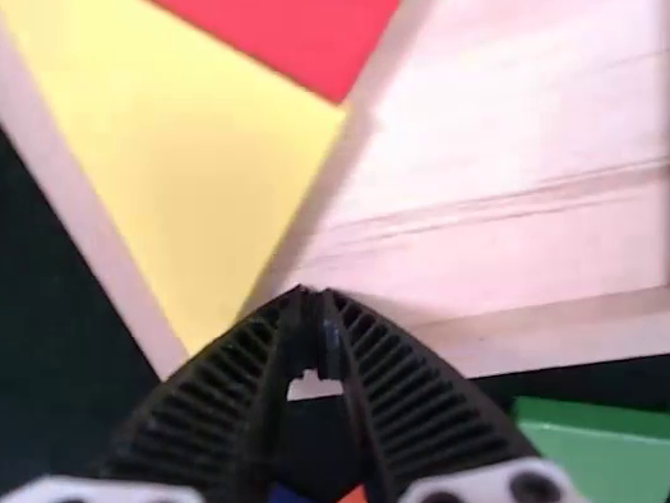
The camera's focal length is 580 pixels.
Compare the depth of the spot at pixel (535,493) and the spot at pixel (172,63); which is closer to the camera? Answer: spot at pixel (535,493)
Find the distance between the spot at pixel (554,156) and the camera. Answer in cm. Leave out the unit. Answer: 10.5
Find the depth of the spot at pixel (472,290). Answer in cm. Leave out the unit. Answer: 12.3
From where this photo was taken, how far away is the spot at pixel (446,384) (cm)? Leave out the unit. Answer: 9.7
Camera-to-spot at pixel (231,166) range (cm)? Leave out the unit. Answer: 10.9
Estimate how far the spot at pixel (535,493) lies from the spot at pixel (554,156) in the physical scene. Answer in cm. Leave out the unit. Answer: 5.8
